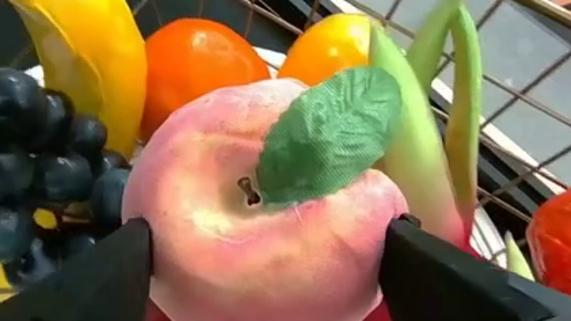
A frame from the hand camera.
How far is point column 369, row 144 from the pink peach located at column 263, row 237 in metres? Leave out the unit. 0.030
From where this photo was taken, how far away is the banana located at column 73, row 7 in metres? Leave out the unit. 0.123
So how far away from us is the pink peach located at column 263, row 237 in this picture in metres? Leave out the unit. 0.096
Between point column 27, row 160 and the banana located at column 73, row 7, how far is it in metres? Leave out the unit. 0.047
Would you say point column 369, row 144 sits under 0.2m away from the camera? Yep.
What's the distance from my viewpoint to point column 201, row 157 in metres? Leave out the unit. 0.101
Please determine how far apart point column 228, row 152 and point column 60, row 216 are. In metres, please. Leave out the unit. 0.066
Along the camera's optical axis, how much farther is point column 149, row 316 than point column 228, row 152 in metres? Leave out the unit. 0.039
